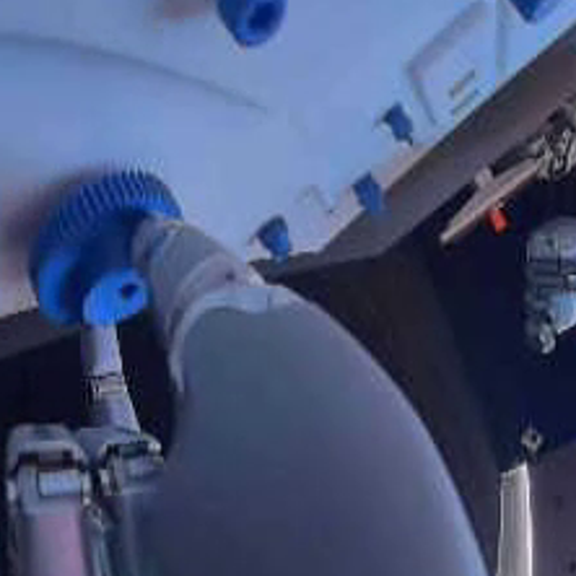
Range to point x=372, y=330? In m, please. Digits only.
1.313
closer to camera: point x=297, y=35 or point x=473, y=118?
point x=297, y=35
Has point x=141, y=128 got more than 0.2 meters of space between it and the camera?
No
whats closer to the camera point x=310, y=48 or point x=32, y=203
point x=32, y=203
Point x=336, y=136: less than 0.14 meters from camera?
No
